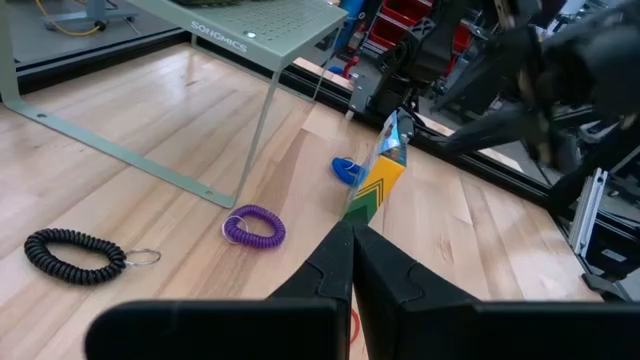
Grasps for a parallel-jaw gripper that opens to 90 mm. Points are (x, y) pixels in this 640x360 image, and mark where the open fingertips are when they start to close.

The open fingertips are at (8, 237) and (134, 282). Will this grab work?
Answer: Yes

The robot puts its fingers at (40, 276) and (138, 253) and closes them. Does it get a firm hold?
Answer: No

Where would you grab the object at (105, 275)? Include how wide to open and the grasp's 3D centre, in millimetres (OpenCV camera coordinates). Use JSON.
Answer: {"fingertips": [[0, 241], [142, 273]], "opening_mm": 87, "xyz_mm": [-166, 51, 215]}

